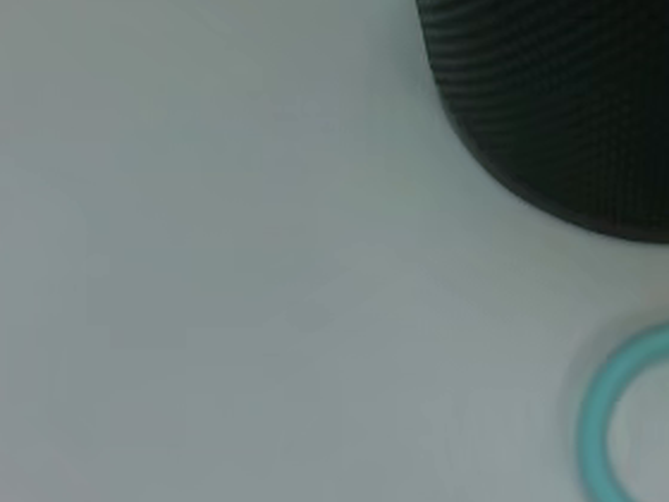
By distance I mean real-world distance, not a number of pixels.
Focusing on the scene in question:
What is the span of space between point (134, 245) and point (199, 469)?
3.8 cm

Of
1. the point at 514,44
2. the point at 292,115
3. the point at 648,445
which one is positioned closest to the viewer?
the point at 514,44

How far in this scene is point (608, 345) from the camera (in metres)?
0.213

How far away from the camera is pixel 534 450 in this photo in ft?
0.688

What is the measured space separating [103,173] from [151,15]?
29 mm

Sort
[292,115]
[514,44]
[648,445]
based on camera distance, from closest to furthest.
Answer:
[514,44], [648,445], [292,115]

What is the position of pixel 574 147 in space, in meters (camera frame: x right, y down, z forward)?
(0.032, -0.014, 0.192)

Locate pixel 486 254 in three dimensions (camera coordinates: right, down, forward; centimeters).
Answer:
(2.3, 0.1, 22.1)

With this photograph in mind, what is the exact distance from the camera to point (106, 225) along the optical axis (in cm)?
23.3

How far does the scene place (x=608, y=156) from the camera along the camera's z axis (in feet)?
0.627

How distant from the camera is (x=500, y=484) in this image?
209 mm

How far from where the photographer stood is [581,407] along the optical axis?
0.210 meters

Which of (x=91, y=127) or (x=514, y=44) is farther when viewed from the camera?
(x=91, y=127)

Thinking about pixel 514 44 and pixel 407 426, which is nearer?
pixel 514 44

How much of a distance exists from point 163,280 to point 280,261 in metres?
0.019

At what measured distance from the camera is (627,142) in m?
0.185

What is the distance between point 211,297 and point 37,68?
2.04 inches

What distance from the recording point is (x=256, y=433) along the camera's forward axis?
0.713 ft

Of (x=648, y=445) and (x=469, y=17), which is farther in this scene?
(x=648, y=445)

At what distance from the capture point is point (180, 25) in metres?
0.243

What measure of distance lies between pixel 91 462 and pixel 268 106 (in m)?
0.062

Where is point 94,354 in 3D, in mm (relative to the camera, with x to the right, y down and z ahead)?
(-37, 16, 226)

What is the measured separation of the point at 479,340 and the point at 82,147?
7.3 cm
